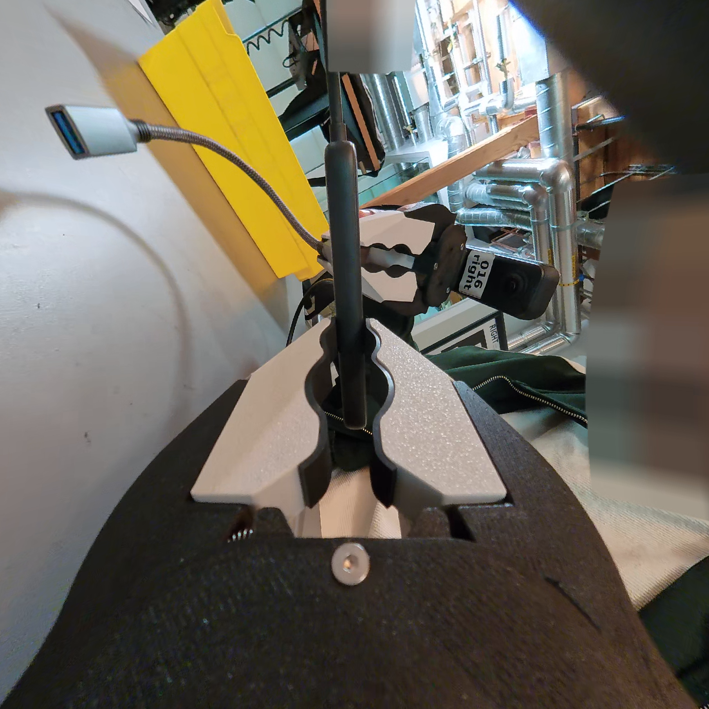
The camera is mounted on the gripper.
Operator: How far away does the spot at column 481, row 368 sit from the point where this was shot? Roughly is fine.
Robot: 40 cm
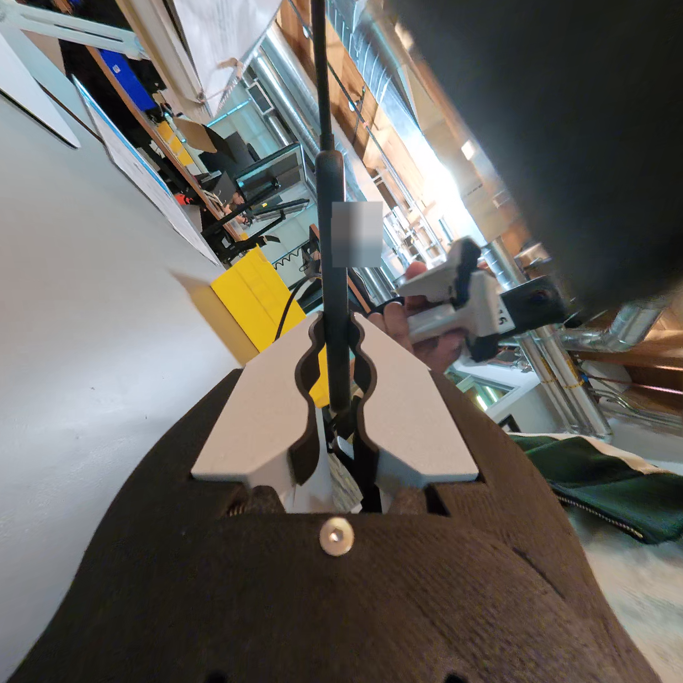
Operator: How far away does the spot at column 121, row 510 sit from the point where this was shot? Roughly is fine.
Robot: 6 cm
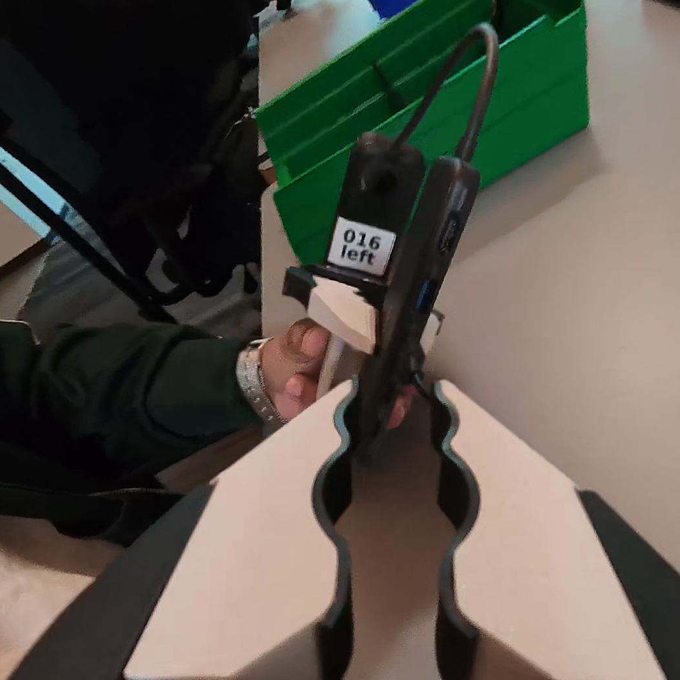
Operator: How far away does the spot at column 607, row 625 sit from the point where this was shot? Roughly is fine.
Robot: 6 cm
